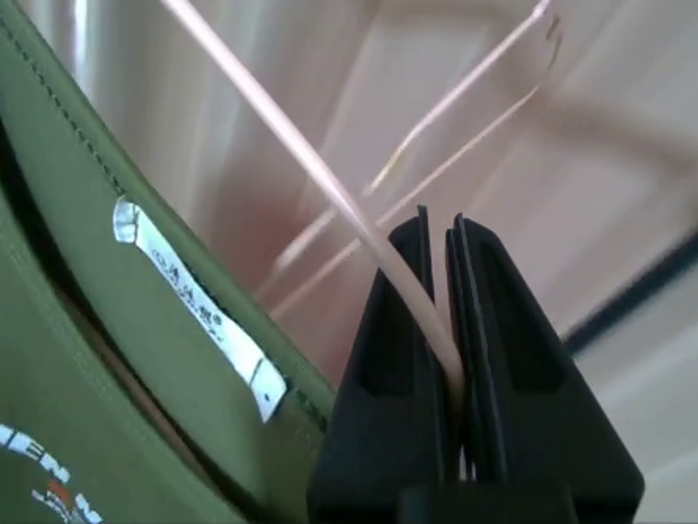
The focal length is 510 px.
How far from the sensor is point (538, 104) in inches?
18.57

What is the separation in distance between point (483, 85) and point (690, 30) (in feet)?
0.587

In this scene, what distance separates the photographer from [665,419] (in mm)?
755

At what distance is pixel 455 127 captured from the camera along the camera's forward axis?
52.4 cm

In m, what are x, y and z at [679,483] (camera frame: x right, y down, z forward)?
(0.564, 0.380, 0.806)

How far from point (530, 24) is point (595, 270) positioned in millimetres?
305

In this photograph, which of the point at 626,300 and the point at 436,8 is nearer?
the point at 436,8

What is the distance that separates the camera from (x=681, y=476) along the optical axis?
0.792m

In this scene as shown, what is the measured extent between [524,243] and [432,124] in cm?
18.2

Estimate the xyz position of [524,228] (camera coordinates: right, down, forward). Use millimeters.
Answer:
(205, -39, 573)

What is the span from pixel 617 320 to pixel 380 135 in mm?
400

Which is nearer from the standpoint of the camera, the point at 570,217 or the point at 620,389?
the point at 570,217

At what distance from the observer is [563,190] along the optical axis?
523 millimetres

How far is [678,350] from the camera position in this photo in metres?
0.659

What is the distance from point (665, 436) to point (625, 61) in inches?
25.49

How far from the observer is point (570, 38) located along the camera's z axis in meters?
0.420

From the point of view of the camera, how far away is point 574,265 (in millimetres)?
590

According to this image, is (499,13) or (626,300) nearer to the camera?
(499,13)

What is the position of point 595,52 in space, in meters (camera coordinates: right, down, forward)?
(0.215, -0.183, 0.419)

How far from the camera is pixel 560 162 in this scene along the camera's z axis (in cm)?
50.2

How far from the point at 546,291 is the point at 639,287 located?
0.112m
